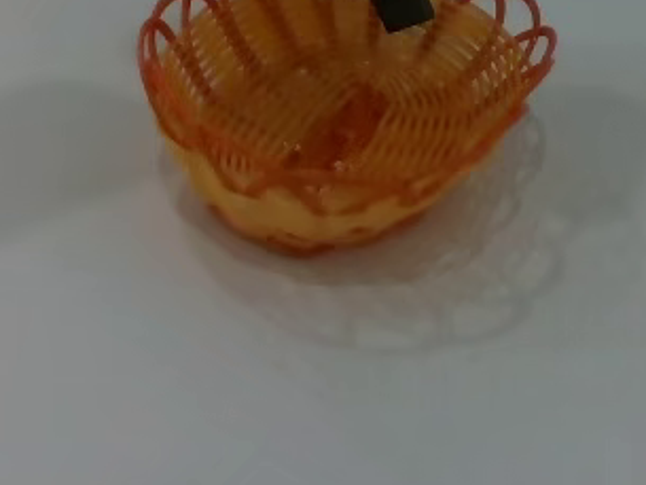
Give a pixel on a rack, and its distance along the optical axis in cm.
I don't see the rack anywhere in the frame.
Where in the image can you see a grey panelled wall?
This photo doesn't show any grey panelled wall.
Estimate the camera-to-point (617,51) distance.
55.5 cm.
